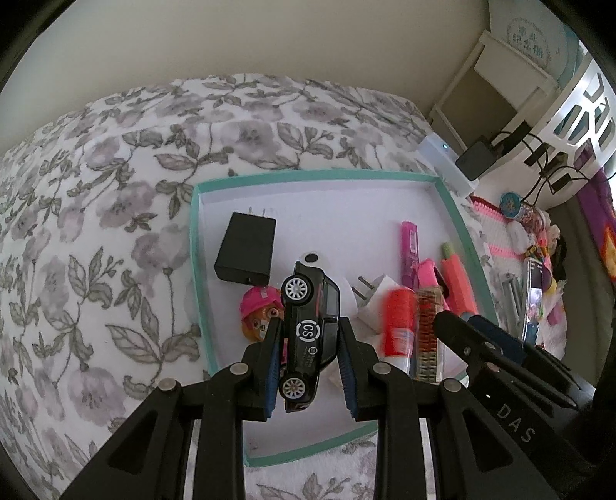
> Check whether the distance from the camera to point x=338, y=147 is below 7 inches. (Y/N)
N
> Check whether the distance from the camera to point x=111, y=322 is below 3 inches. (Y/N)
N
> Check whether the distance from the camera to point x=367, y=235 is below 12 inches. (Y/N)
Y
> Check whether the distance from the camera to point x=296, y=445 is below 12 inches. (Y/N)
Y
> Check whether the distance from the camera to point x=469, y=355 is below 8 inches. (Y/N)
Y
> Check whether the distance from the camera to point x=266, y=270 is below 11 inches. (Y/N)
Y
